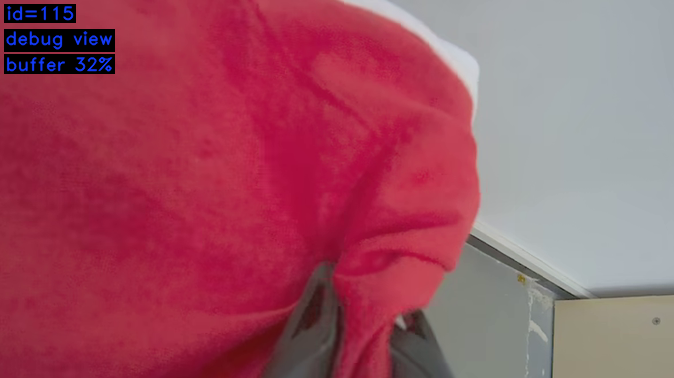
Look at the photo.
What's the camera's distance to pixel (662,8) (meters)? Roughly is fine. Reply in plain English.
The depth of pixel (662,8) is 0.32 m.
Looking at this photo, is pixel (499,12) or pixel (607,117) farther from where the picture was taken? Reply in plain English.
Of the two, pixel (499,12) and pixel (607,117), the farther is pixel (607,117).
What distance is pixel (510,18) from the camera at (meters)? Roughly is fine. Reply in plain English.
The distance between the lens and pixel (510,18) is 0.35 m.
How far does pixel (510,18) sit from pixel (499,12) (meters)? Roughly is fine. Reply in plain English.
The estimated distance from pixel (510,18) to pixel (499,12) is 0.01 m.
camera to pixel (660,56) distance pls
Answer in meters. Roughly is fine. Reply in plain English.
The z-distance from the camera to pixel (660,56) is 0.34 m.
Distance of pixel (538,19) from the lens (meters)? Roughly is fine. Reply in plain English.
From the viewpoint of this photo, pixel (538,19) is 0.35 m away.
